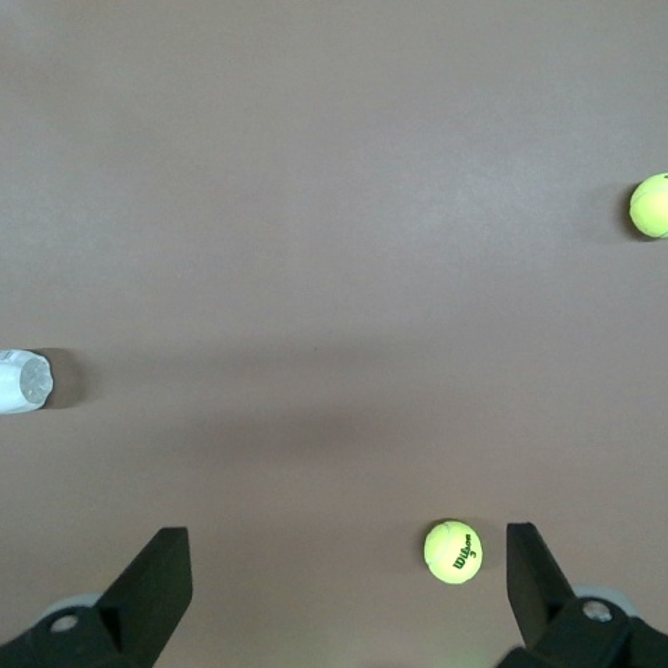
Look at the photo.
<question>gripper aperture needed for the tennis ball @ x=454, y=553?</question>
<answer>The breadth of the tennis ball @ x=454, y=553 is about 6.7 centimeters.</answer>
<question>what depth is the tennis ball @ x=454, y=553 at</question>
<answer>The distance between the lens and the tennis ball @ x=454, y=553 is 61.6 centimeters.</answer>
